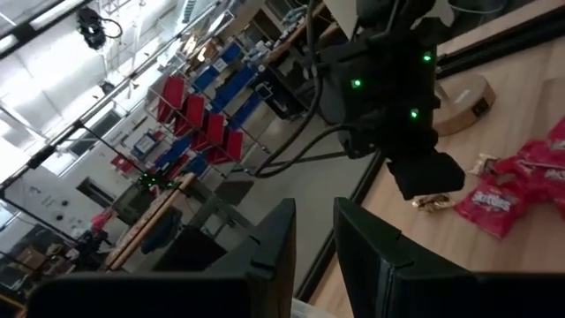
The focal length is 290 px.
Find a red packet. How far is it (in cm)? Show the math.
Position in the image: (493, 207)
Edges: (477, 224), (511, 183)
Apparent span = sqrt((511 - 477)^2 + (224 - 183)^2) = 53 px
Actual span ≈ 6.5 cm
Depth = focal length * actual span / apparent span = 290 * 6.5 / 53 = 35.6 cm
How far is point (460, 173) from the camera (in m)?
0.28
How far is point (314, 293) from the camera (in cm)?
48.6
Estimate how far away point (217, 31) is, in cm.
534.6
